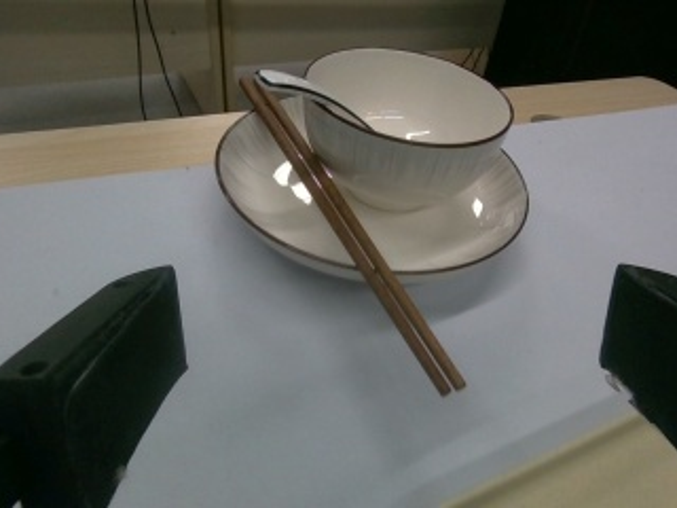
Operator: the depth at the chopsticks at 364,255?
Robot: 20.6 cm.
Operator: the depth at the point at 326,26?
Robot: 147.9 cm.
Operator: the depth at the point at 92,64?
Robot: 128.1 cm.
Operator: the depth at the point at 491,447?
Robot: 18.8 cm.
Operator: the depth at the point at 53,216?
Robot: 25.4 cm.
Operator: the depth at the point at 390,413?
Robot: 19.3 cm.
